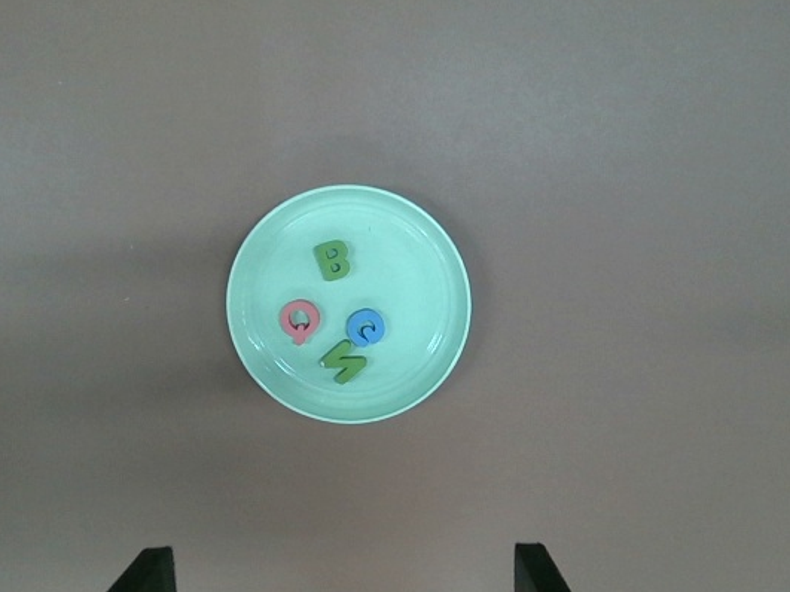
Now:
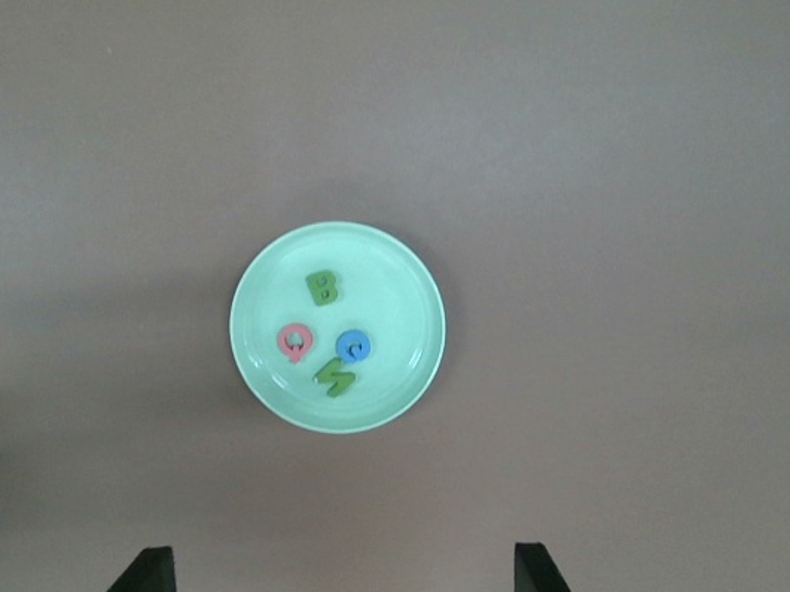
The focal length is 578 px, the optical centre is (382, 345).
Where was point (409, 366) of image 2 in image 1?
[428, 352]
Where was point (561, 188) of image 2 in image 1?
[609, 153]
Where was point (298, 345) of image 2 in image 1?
[303, 325]
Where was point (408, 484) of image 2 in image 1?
[420, 479]
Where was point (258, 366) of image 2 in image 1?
[257, 347]
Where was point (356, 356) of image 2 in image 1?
[368, 338]
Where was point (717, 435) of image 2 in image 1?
[764, 436]
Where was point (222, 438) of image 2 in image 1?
[216, 424]
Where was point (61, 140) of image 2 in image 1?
[33, 80]
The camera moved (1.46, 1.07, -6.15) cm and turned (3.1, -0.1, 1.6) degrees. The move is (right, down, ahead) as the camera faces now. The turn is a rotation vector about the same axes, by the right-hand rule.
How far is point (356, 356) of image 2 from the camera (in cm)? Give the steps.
Match in image 1: (368, 338)
Lens distortion: small
Without the rotation = (368, 338) rotated by (-3.1, 0.1, -1.6) degrees = (369, 370)
Parallax in y = 370 - 356 = 14 px
Pixels from centre = 370 - 345 = 25 px
Depth = (focal length · move down - pixels from centre · move ahead) / parallax = (578 · 1.07 - 25 · (-6.15)) / 14 = (618.46 - (-153.75)) / 14 = 772.21 / 14 = 55.2 cm
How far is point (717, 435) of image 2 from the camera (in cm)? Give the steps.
Match in image 1: (764, 436)
Lens distortion: small
Without the rotation = (764, 436) rotated by (-3.1, 0.1, -1.6) degrees = (772, 458)
Parallax in x = 772 - 717 = 55 px
Pixels from centre = 772 - 382 = 390 px
Depth = (focal length · move right - pixels from centre · move ahead) / parallax = (578 · 1.46 - 390 · (-6.15)) / 55 = (843.88 - (-2398.5)) / 55 = 3242.38 / 55 = 59.0 cm
